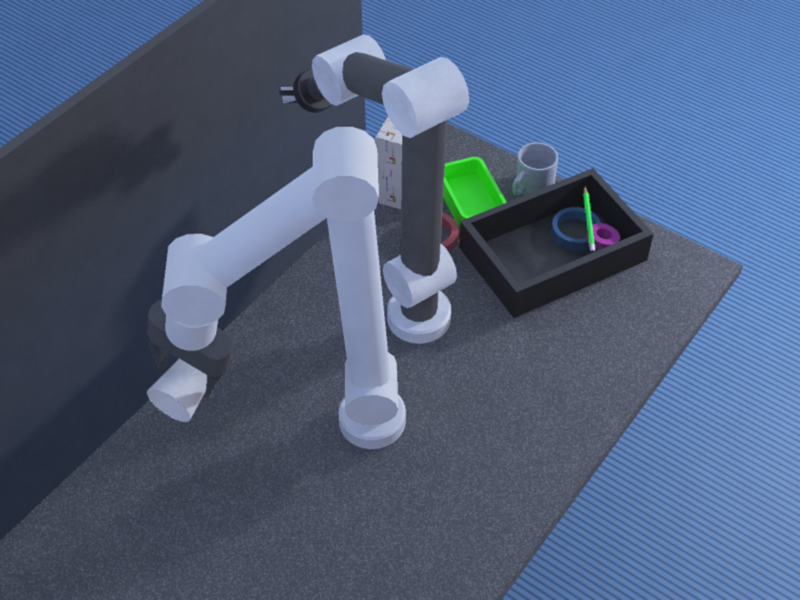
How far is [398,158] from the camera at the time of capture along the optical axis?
7.377ft

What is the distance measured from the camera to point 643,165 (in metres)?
3.502

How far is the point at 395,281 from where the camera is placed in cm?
205.5

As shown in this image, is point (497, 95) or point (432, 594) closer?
point (432, 594)

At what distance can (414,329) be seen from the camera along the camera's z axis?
2114 mm

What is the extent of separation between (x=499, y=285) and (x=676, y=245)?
14.85 inches

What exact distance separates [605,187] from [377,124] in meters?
1.451

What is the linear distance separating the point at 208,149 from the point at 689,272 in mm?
942

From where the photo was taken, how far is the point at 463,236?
7.365 ft

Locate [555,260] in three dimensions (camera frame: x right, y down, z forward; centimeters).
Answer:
(29.7, -7.5, 226.1)

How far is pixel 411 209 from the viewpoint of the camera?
1.906 metres

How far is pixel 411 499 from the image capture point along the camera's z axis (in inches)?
76.08

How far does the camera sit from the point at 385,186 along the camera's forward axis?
2.320 m

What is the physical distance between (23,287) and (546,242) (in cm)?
96.8

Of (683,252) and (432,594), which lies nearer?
(432,594)

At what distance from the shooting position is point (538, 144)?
2.358m

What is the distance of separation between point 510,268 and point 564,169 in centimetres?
131.5

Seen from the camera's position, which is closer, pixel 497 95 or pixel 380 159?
pixel 380 159

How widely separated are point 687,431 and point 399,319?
3.563ft

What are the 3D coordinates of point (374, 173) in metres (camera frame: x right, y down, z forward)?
(-0.033, -0.165, 1.550)

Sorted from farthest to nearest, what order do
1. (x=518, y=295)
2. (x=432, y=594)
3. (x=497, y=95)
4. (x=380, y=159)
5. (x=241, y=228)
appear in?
(x=497, y=95) > (x=380, y=159) > (x=518, y=295) > (x=432, y=594) > (x=241, y=228)

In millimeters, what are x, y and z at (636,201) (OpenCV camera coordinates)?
(680, -283, 3407)

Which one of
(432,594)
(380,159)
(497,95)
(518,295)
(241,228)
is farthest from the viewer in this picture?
(497,95)
